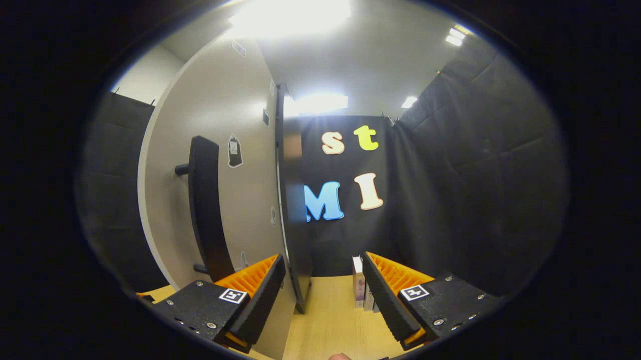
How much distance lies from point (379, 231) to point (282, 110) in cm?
95.5

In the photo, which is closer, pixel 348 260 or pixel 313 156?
pixel 348 260

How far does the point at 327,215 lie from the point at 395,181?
548 mm

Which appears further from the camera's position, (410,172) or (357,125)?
(357,125)

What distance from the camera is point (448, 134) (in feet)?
1.853

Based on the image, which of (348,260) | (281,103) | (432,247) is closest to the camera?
(281,103)

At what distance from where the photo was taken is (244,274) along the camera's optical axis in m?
0.092

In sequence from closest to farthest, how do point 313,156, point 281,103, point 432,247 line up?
point 281,103 → point 432,247 → point 313,156

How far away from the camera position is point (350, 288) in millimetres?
572

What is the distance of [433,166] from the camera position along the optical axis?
72.8 centimetres

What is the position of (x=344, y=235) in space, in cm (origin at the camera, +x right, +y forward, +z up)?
(15.2, 98.2, -38.8)

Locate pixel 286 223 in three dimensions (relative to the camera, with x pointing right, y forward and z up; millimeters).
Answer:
(-85, 369, -110)

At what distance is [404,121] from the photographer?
3.320 feet

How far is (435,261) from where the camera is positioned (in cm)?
58.1

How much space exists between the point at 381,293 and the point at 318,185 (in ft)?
3.351

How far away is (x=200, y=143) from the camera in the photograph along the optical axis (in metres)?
0.084

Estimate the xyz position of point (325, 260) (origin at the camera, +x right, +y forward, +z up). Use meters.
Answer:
(0.028, 0.943, -0.578)

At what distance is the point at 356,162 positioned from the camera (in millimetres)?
1138

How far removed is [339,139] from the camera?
121.1cm

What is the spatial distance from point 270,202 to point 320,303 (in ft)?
1.791

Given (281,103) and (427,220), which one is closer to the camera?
(281,103)

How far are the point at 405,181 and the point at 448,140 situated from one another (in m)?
0.455

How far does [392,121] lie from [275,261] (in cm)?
152.9
